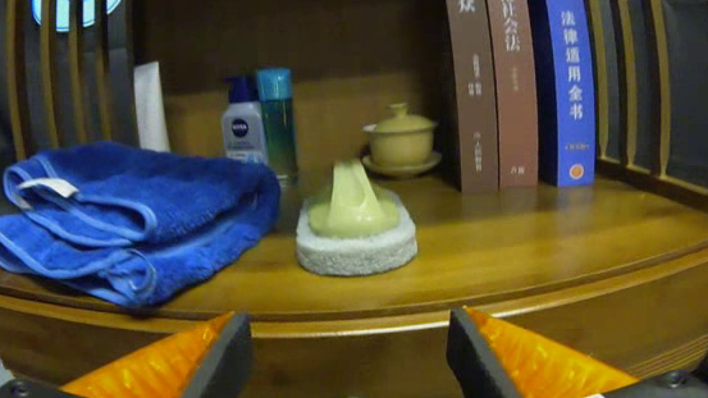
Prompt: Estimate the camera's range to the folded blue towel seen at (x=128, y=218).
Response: about 22.4 centimeters

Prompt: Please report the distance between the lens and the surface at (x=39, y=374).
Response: about 19.6 centimeters

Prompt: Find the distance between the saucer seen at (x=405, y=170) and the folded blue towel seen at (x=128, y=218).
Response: about 28.5 centimeters

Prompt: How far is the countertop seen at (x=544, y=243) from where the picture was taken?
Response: about 24.5 centimeters

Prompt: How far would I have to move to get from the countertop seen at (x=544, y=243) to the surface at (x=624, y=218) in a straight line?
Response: about 7.8 centimeters

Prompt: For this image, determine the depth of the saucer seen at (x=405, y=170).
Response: about 43.4 centimeters

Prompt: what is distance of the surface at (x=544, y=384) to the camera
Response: about 8.9 centimeters

